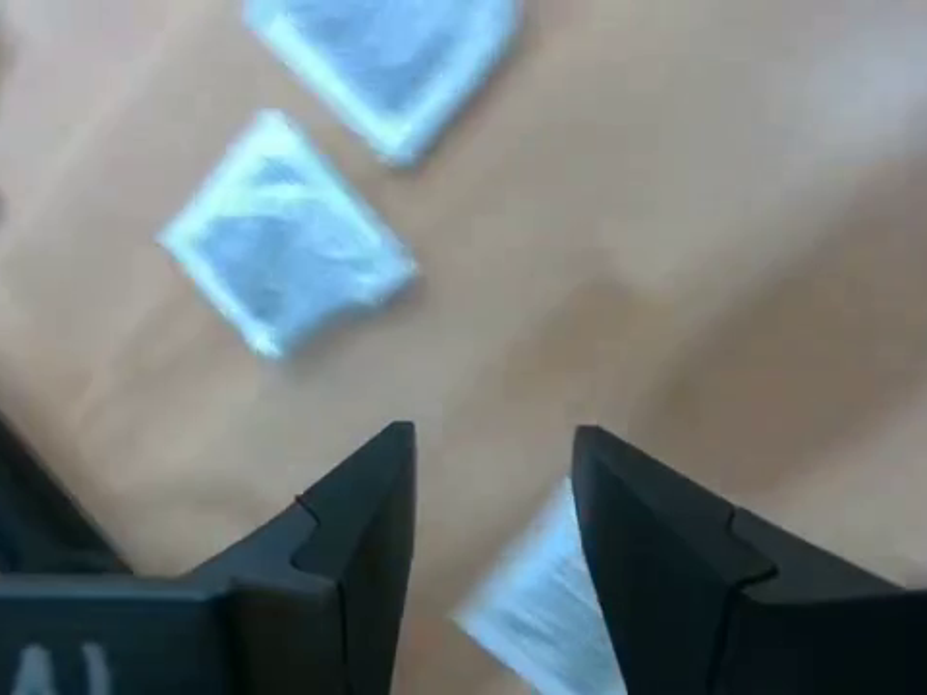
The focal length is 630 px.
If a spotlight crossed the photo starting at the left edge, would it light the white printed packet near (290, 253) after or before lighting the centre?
before
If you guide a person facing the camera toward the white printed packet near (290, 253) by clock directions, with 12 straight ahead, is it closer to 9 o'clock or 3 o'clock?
3 o'clock
